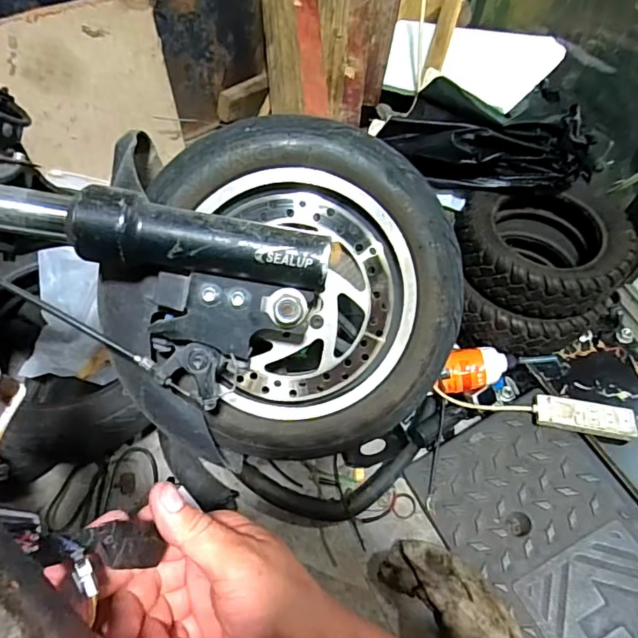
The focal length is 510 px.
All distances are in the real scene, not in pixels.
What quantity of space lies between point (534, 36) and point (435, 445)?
0.69 meters

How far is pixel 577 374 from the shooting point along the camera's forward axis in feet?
2.73

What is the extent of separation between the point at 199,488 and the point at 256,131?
1.798ft

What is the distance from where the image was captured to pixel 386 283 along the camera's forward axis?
1.120 ft

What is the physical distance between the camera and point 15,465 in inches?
28.29

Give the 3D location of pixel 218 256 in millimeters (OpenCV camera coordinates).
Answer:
(-56, -35, 288)

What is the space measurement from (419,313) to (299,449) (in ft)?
0.42

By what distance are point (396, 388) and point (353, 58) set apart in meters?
0.69

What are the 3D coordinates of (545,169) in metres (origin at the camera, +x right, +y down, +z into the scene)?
(0.350, -0.230, 0.790)

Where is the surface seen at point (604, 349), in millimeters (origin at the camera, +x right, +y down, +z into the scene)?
(479, 51, 860)

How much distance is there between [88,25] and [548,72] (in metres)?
0.68

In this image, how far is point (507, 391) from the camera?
34.25 inches

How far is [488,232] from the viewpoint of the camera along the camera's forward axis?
30.44 inches

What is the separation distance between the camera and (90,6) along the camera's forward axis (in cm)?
66.8

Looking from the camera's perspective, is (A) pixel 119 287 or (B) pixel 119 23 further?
(B) pixel 119 23

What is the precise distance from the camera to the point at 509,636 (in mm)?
666

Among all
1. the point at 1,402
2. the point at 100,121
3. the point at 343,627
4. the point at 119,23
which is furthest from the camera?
the point at 100,121

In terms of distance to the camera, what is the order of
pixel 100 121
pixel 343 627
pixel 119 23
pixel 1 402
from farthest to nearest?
pixel 100 121, pixel 119 23, pixel 1 402, pixel 343 627

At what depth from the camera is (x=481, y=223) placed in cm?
77.7

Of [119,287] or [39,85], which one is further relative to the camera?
[39,85]

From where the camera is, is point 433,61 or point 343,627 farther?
point 433,61

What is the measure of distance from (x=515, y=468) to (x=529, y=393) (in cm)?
13.8

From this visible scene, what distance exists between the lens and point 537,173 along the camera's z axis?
0.79m
